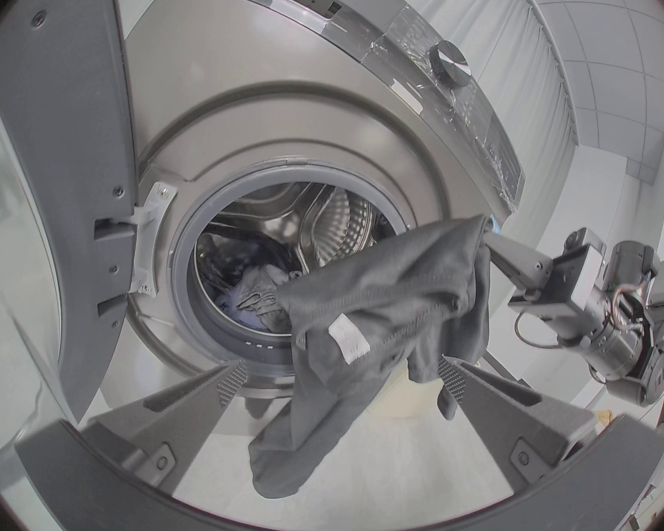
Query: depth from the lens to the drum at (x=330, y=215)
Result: about 528 millimeters
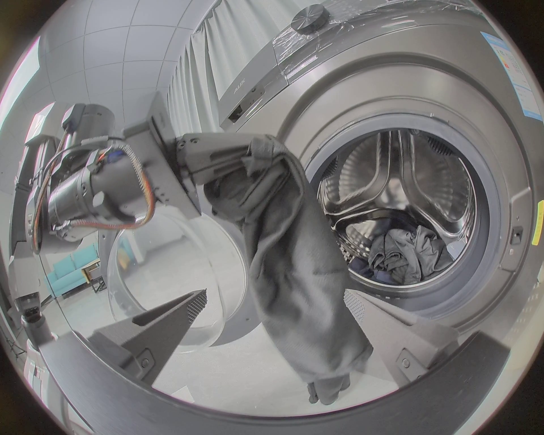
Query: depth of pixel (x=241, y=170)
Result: about 118 millimeters
